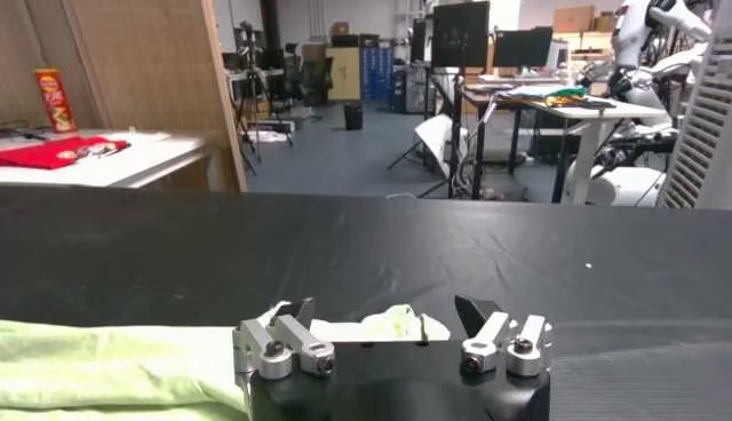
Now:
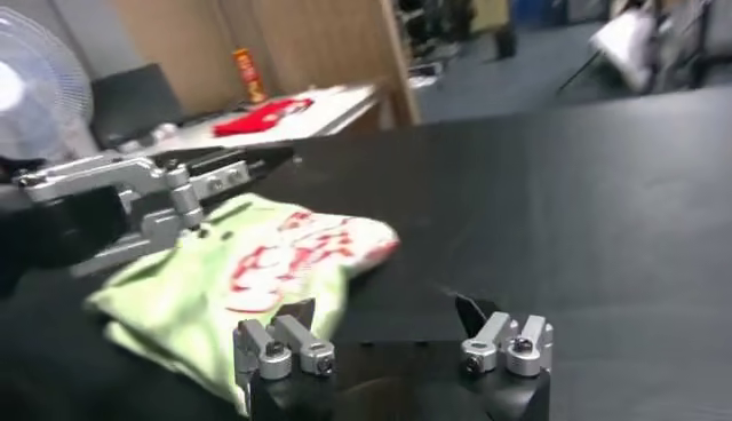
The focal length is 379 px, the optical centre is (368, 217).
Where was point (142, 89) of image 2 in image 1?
out of view
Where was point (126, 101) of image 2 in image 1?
out of view
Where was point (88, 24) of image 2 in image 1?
out of view
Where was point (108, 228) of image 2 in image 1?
out of view
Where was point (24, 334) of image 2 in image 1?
out of view
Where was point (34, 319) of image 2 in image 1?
out of view
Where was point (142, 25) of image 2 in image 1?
out of view
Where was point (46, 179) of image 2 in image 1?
out of view
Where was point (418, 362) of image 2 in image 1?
on the gripper
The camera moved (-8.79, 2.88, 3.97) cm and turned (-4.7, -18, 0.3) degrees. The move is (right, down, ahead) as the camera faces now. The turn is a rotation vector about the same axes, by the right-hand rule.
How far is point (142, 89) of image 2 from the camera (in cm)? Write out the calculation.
In image 1: out of view, so can't triangulate
Depth ≈ 147.1 cm
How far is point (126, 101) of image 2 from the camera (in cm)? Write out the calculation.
In image 1: out of view, so can't triangulate
Depth ≈ 142.8 cm
